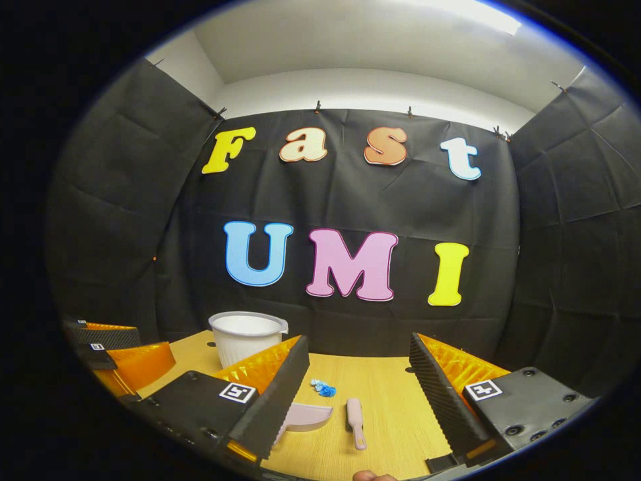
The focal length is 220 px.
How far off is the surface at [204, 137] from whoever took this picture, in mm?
888 mm.
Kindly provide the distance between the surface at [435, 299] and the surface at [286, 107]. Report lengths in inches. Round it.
51 in.
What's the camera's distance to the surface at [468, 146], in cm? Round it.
75 cm.
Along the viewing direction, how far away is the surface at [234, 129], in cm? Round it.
93 cm.
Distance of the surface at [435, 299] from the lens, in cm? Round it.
73 cm.
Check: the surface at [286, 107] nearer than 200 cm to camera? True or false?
True.
